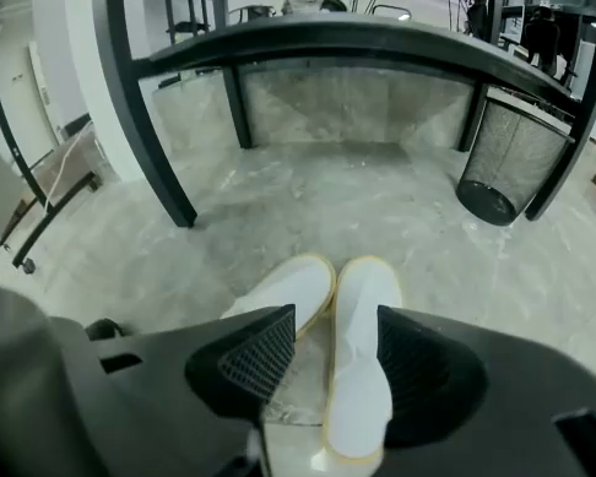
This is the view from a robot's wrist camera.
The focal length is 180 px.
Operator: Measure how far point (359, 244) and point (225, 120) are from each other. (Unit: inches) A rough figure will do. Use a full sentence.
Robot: The direct distance between point (359, 244) and point (225, 120) works out to 27 inches.
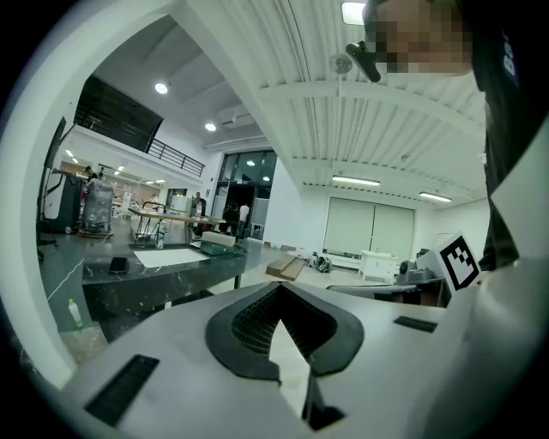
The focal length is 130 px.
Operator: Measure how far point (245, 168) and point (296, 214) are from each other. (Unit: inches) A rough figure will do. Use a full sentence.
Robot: The direct distance between point (245, 168) and point (296, 214) works out to 144 inches.
